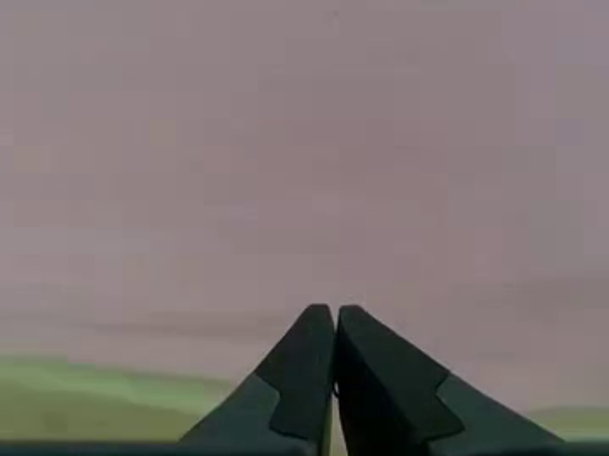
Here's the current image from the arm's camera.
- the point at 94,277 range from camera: 0.17 meters
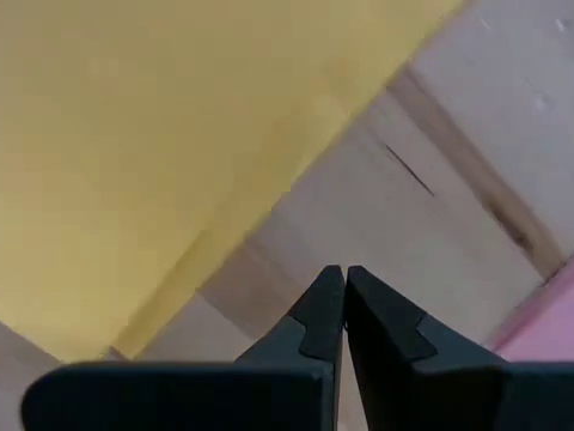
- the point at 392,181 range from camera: 0.12 meters
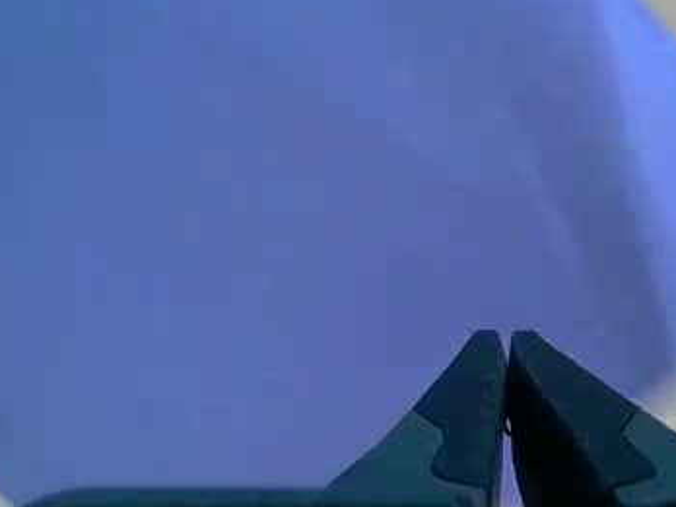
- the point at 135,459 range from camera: 0.20 meters
